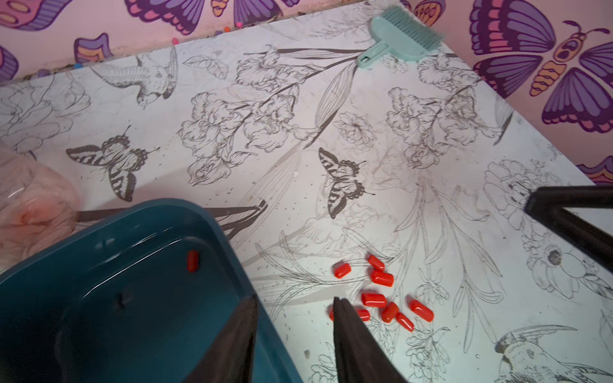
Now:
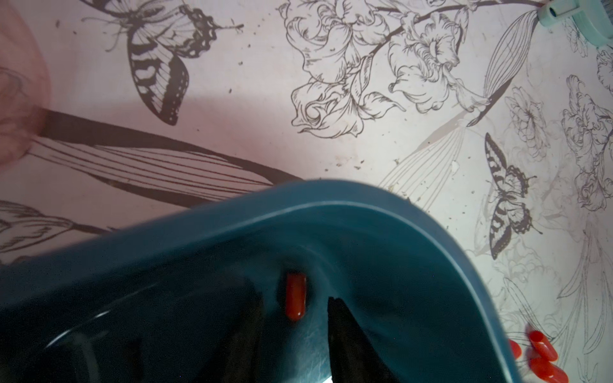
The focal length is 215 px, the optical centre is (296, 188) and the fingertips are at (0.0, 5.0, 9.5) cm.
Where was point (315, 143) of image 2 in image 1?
[202, 188]
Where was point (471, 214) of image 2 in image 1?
[311, 197]
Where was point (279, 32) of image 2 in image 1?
[178, 143]
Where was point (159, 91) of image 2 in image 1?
[123, 189]
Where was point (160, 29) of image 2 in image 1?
[122, 164]
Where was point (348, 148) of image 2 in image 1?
[222, 185]
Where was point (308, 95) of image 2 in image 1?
[196, 166]
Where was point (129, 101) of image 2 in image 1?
[111, 198]
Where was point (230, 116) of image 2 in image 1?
[156, 189]
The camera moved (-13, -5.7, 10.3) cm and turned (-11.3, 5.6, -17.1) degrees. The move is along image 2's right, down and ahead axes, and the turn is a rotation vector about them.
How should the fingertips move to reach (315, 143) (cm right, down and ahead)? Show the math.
In image 1: (202, 188)
Lens distortion: small
Corrected for the turn = (202, 188) rotated by (11.3, -5.6, 17.1) degrees = (183, 111)
Shift in x = 183 - 315 = -132 px
Pixels from centre = 183 - 296 = -113 px
Depth = (focal length * move right - pixels from centre * move ahead) / shift = (215 * (-13) - (-113) * 10.3) / (-132) = (-2795 - (-1163.9)) / (-132) = -1631.1 / (-132) = 12.4 cm
Right of the camera ~ 1.1 cm
Down from the camera ~ -2.4 cm
Offset = (right, down, depth) - fingertips = (1.1, -2.4, 12.4) - (0.0, 5.0, 9.5) = (1.1, -7.4, 2.9) cm
Would closing now pinch that exact spot? no
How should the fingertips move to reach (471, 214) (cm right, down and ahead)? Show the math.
In image 1: (311, 197)
Lens distortion: small
Corrected for the turn = (311, 197) rotated by (11.3, -5.6, 17.1) degrees = (293, 156)
Shift in x = 293 - 471 = -178 px
Pixels from centre = 293 - 296 = -3 px
Depth = (focal length * move right - pixels from centre * move ahead) / shift = (215 * (-13) - (-3) * 10.3) / (-178) = (-2795 - (-30.9)) / (-178) = -2764.1 / (-178) = 15.5 cm
Right of the camera = (x - centre x) * depth / focal length = (471 - 296) * 15.5 / 215 = 12.6 cm
Down from the camera = (y - centre y) * depth / focal length = (214 - 188) * 15.5 / 215 = 1.9 cm
Offset = (right, down, depth) - fingertips = (12.6, 1.9, 15.5) - (0.0, 5.0, 9.5) = (12.6, -3.1, 6.0) cm
Would closing now pinch that exact spot? no
